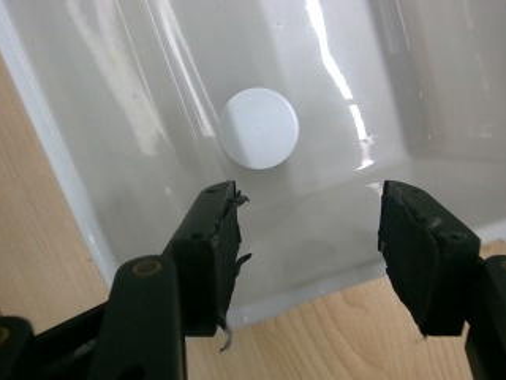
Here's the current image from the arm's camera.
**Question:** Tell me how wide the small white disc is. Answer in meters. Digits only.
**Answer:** 0.040

